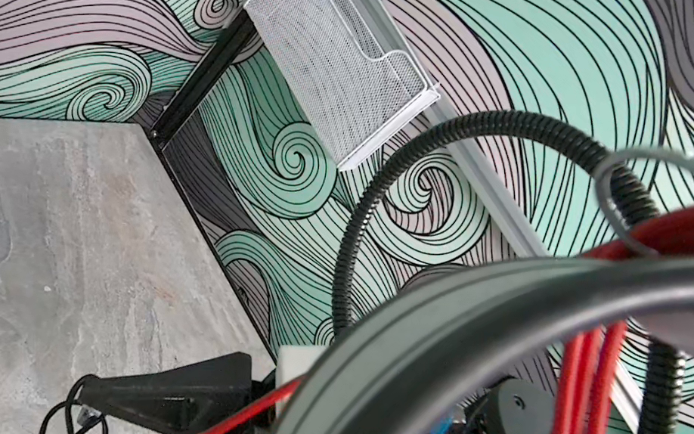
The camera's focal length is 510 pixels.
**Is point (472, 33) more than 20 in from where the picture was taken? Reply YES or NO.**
YES

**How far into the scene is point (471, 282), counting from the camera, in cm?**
8.0 cm

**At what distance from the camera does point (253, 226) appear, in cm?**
90.1 cm

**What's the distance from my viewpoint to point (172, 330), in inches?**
27.0 in

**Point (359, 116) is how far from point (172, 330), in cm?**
37.9 cm

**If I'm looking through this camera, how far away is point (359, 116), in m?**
0.711 m

